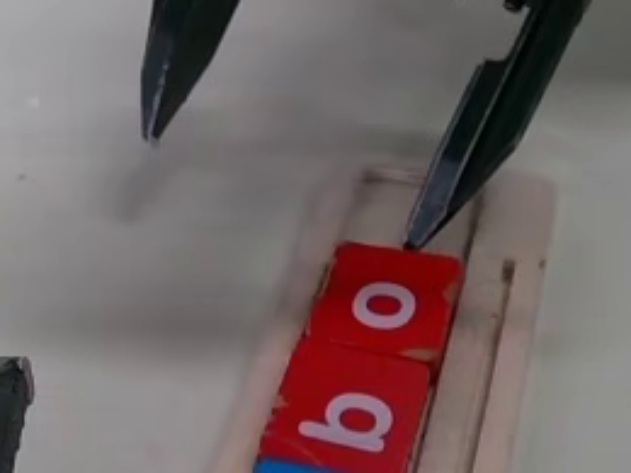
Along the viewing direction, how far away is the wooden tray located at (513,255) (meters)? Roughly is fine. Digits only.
0.23
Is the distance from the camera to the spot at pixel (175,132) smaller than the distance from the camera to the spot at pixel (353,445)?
no
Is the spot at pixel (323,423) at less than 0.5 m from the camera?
yes
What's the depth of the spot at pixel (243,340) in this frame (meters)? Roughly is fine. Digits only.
0.22
